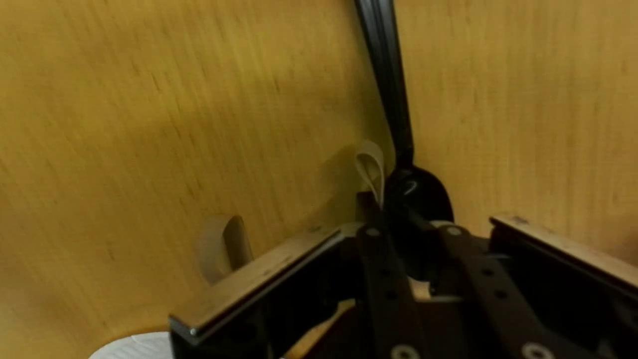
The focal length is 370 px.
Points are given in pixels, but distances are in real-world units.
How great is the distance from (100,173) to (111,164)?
0.033ft

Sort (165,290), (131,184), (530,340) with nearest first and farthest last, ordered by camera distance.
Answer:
1. (530,340)
2. (131,184)
3. (165,290)

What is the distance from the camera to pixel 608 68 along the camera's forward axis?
0.470 feet

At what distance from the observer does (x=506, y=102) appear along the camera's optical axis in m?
0.153

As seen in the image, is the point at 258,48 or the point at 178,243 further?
the point at 178,243

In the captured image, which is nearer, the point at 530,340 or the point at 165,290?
the point at 530,340

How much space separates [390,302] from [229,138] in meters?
0.121

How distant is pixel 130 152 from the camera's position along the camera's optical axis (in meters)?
0.188

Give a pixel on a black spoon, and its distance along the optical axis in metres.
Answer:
(387, 65), 0.147 metres

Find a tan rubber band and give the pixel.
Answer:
[370, 155]

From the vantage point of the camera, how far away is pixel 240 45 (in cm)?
15.7

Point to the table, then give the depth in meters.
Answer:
(124, 124), 0.181 meters

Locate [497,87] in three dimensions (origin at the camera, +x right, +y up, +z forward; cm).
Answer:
(7.4, 3.8, 15.1)

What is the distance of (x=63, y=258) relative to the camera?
0.743 ft

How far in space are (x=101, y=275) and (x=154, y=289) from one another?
3.4cm

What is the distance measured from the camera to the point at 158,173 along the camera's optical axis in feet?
0.626

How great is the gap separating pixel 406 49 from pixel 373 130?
0.121 feet

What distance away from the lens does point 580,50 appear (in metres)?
0.142

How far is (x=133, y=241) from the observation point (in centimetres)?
21.3

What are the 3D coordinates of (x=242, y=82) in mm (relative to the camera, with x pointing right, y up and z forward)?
(-34, 44, 164)
